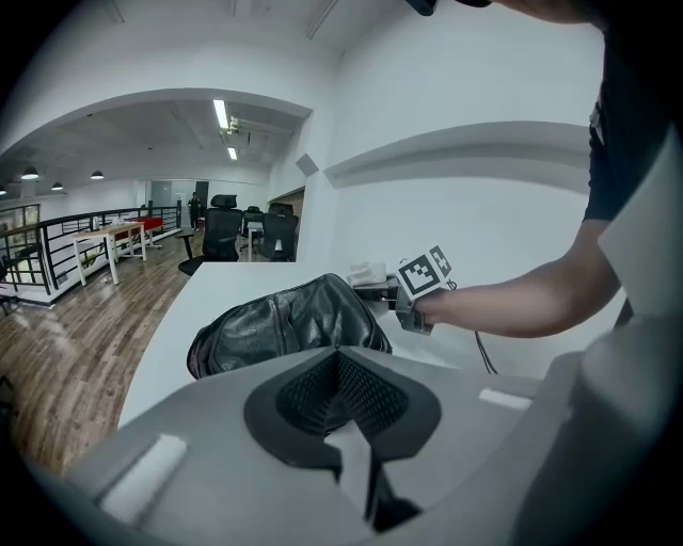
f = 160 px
(1) Checking: how far is point [223, 370] from point [283, 166] in cm? A rough figure will do. Spell it out.
Solution: Four hundred twenty-eight centimetres.
(2) Where in the image can you see a backpack? If it isn't there, say "skip".
Solution: [279, 321]
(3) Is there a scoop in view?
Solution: No.
(4) Distance of point [192, 318] from the lens in cm? A rough figure will do. Spell it out.
Solution: Thirty-one centimetres.
